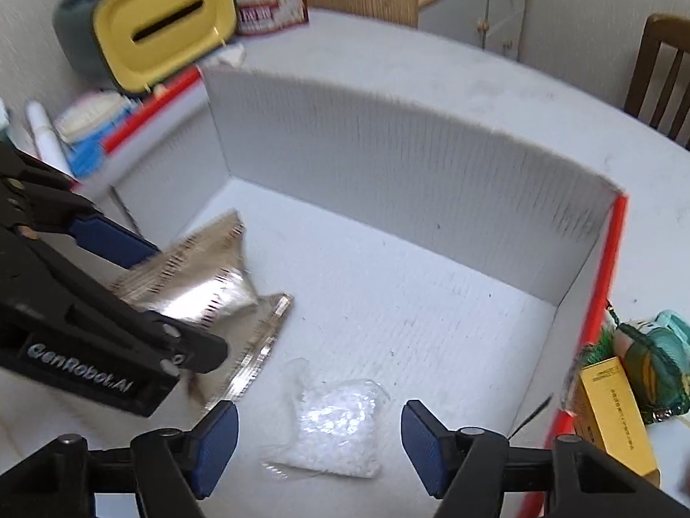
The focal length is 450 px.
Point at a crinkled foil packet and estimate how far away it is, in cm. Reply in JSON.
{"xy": [197, 281], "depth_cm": 24.0}
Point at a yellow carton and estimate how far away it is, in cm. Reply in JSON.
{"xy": [606, 407], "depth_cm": 19.8}
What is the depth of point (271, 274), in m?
0.30
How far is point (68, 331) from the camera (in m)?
0.10
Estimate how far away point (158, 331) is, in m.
0.15
